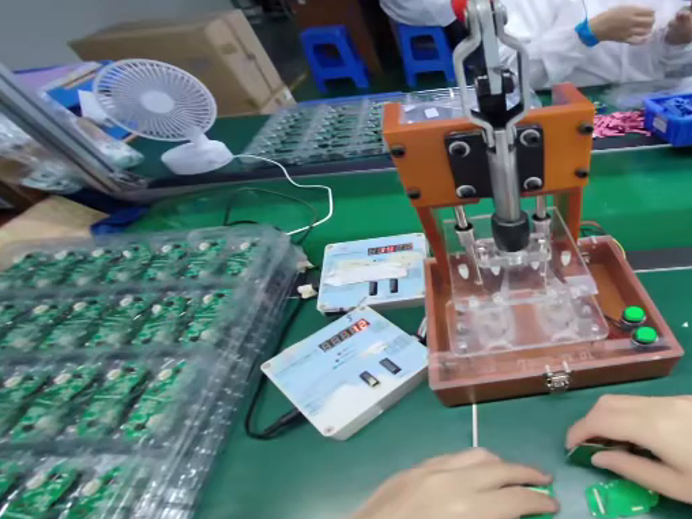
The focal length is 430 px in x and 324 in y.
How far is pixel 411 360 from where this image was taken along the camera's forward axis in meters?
0.38

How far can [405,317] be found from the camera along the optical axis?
435 mm

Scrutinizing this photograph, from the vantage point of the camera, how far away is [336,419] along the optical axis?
363mm

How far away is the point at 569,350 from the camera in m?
0.29

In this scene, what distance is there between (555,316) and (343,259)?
0.890ft

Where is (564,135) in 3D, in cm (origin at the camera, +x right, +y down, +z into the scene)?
(12.4, -9.8, 22.7)

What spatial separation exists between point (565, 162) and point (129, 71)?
75.2 centimetres

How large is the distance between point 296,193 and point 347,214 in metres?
0.14

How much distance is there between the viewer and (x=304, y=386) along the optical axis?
1.321 feet

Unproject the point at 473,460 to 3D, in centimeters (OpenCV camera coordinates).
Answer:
(7.9, 17.3, 26.4)

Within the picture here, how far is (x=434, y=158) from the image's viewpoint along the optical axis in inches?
9.94

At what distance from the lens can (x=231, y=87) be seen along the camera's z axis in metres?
2.06

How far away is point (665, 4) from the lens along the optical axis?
0.70 metres

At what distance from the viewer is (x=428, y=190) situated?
276 mm

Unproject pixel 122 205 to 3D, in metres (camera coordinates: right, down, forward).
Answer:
(-0.381, -0.131, 0.965)

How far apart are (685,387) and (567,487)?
14.5cm
